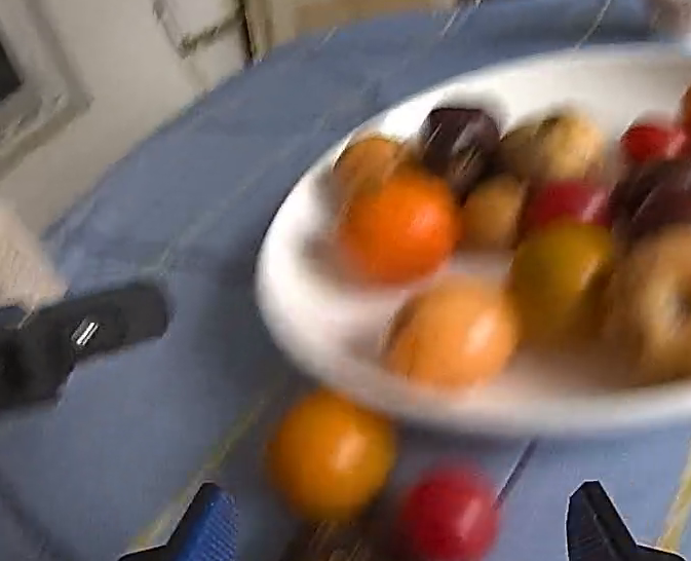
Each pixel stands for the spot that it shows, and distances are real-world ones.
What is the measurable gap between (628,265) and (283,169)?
11.73 inches

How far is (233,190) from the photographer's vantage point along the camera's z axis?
427 mm

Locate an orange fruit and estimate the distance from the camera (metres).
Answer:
(332, 455), 0.170 metres

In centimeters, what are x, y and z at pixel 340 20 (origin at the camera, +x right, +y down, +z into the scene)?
(-2.2, -63.1, 144.6)

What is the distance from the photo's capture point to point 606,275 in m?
0.173

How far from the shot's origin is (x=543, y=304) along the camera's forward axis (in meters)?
0.178

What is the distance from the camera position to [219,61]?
5.318 ft

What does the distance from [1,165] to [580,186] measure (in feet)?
4.459

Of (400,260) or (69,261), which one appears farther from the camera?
(69,261)

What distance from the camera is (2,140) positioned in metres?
1.290

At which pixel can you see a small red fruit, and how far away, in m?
(448,514), 0.149 m

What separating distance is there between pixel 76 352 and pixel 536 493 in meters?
0.134

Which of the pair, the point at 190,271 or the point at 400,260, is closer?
the point at 400,260

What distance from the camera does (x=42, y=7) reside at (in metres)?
1.244

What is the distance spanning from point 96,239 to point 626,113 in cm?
37.3

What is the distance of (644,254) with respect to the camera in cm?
15.9

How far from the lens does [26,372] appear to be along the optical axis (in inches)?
4.87

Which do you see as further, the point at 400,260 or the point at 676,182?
the point at 400,260

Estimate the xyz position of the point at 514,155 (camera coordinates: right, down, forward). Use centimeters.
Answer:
(6.8, -5.2, 24.9)
